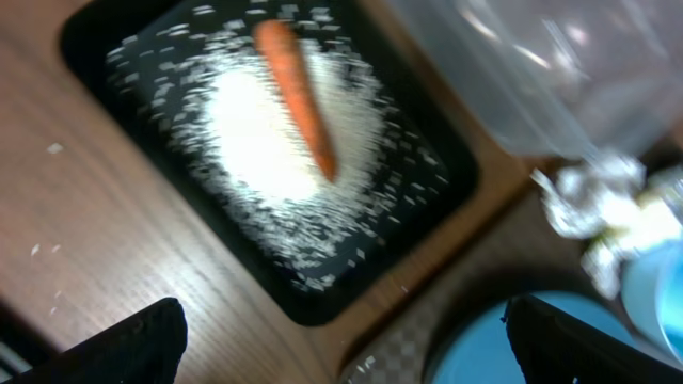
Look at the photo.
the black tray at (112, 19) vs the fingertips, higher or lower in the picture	higher
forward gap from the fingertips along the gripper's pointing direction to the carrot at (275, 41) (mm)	202
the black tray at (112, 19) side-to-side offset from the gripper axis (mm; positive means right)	-168
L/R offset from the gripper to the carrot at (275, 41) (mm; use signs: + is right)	-49
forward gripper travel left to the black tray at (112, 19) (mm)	208
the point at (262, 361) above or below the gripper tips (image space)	below
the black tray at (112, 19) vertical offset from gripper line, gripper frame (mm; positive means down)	-75
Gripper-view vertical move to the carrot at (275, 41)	up
